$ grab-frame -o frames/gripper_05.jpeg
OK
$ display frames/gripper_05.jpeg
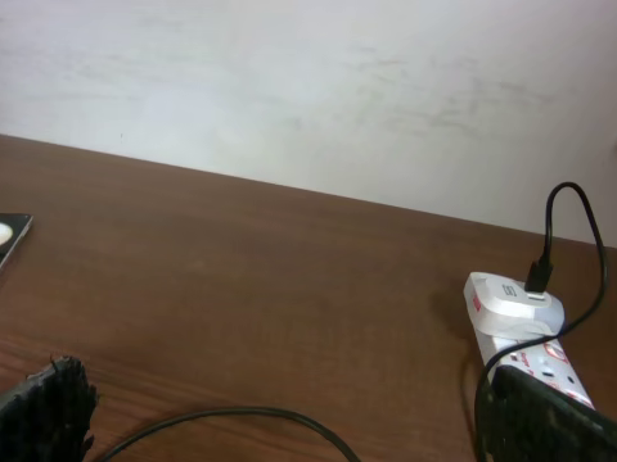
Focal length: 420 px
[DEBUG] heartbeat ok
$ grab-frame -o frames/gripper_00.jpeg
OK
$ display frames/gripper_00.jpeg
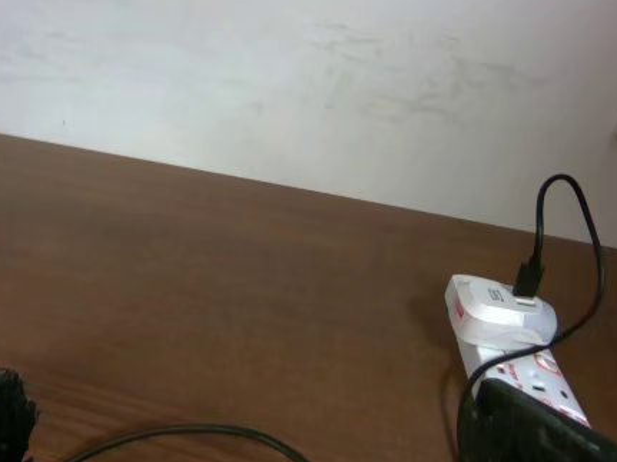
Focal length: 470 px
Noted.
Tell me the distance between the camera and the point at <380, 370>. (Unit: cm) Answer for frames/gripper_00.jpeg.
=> 35.8 cm
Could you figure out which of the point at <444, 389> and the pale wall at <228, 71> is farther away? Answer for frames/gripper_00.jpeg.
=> the pale wall at <228, 71>
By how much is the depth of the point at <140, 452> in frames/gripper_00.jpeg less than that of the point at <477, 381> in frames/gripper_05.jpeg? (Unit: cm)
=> 8.4 cm
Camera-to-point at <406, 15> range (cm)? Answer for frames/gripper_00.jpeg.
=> 52.6 cm
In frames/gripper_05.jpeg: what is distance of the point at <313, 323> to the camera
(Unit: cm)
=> 37.3 cm
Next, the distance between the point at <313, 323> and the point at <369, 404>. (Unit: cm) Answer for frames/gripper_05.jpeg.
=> 9.1 cm
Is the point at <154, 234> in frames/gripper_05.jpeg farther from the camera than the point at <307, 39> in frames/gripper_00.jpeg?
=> no
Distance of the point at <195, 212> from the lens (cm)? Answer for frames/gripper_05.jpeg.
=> 52.0 cm
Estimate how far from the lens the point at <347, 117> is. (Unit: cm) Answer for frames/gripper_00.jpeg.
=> 58.4 cm
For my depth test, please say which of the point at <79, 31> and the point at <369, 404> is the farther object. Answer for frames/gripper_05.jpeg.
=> the point at <79, 31>
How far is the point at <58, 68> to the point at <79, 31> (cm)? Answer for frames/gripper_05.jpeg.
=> 6.7 cm
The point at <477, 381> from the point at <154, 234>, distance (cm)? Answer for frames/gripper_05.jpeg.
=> 35.3 cm
